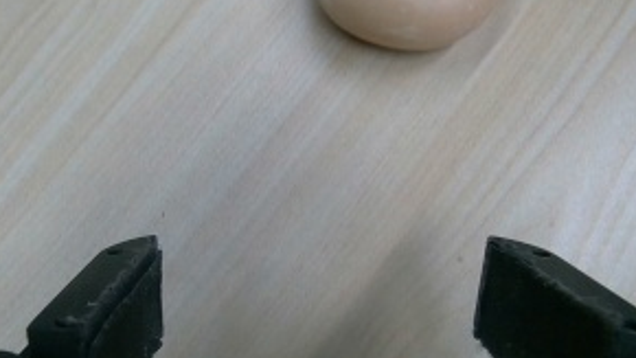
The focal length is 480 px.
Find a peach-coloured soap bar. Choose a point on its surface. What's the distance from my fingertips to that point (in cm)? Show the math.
Where the fingertips would meet: at (319, 269), depth ≈ 11.4 cm
Peach-coloured soap bar: at (402, 12), depth ≈ 12.2 cm
Ahead = object depth - fingertip depth = 12.2 - 11.4 = 0.8 cm
Right of the fingertips ≈ 2.2 cm
Down from the fingertips ≈ -6.6 cm
Distance = √(ahead² + right² + down²) = √(0.8² + 2.2² + (-6.6)²) = 7.0 cm
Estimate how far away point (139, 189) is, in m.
0.140
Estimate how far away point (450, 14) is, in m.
0.122
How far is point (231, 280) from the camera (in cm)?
13.5
